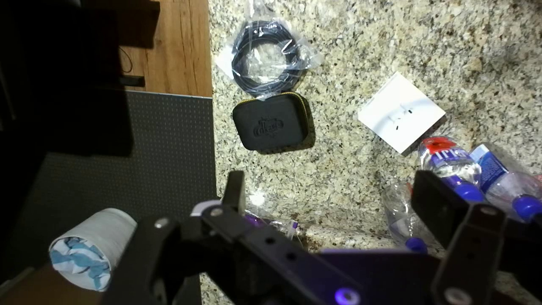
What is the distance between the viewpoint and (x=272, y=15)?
561mm

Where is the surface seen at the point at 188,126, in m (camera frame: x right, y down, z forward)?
(-0.463, -0.145, 1.689)

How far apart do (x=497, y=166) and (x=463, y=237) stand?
0.468m

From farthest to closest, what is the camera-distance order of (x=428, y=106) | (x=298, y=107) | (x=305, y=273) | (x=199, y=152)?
(x=199, y=152)
(x=298, y=107)
(x=428, y=106)
(x=305, y=273)

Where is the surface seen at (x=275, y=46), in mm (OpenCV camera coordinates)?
(4, -197, 577)

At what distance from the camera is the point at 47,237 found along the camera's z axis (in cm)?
231.2

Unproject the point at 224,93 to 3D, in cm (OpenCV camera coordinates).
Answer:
(-10.1, -12.4, 64.7)

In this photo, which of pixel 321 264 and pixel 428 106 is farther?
pixel 428 106

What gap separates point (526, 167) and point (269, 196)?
49.9 centimetres

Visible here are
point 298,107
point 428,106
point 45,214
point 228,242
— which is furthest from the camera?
point 45,214

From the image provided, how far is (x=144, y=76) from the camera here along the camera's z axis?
1.640 m

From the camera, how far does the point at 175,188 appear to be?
1.872 meters

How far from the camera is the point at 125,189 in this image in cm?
196.6

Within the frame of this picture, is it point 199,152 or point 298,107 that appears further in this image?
point 199,152

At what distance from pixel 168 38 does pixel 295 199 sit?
1.196 meters

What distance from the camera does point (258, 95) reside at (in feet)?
2.059

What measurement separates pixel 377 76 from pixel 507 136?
0.251m

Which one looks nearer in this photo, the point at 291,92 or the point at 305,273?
the point at 305,273

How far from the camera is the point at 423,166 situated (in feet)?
1.826

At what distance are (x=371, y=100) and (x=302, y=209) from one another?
27.7 cm

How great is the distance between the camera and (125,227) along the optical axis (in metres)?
2.002

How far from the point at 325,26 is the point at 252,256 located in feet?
1.740

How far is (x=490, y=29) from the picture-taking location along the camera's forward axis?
493mm
